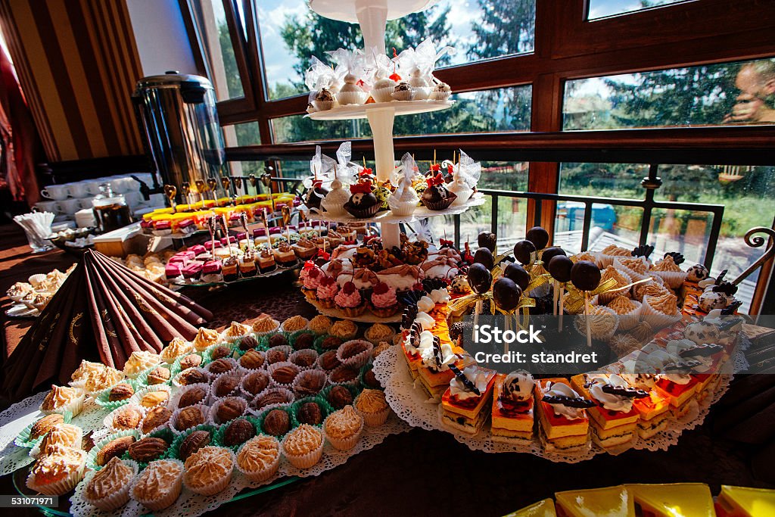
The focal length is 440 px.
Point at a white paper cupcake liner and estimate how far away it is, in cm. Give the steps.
Pixel: (60, 484)
Edges: (30, 489), (85, 472)
Size in pixels = √((85 - 30)² + (489 - 472)²) = 58 px
Actual size ≈ 5.4 cm
Depth = focal length × actual size / size in pixels = 440 × 5.4 / 58 = 41.0 cm
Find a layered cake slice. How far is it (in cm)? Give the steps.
Pixel: (610, 408)
Edges: (594, 374), (626, 444)
Size in pixels = √((626 - 594)² + (444 - 374)²) = 77 px
Actual size ≈ 6.3 cm
Depth = focal length × actual size / size in pixels = 440 × 6.3 / 77 = 36.0 cm
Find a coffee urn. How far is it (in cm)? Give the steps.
Pixel: (180, 130)
Edges: (167, 71), (195, 192)
Size in pixels = √((195 - 167)² + (192 - 71)²) = 124 px
Actual size ≈ 35.3 cm
Depth = focal length × actual size / size in pixels = 440 × 35.3 / 124 = 125.3 cm
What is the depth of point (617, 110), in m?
0.888
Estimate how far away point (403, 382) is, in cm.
45.7
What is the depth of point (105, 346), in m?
0.597
